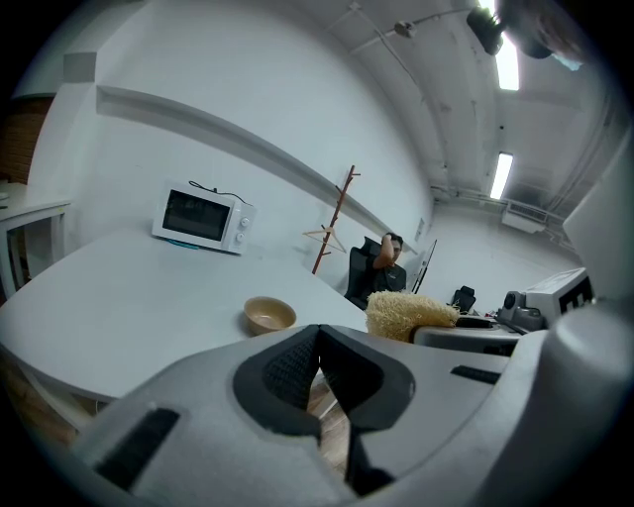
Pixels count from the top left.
The small bowl seen at [268, 315] is at a depth of 0.3 m.
From where the picture was taken, point [383, 217] is about 2.0 m away.
Going straight from the small bowl seen at [268, 315] to point [320, 183] covers 1.4 m.
The Euclidean distance from point [402, 192] to point [338, 199] measures 1.4 m.
The distance between the lens and point [320, 183] is 1.4 m.
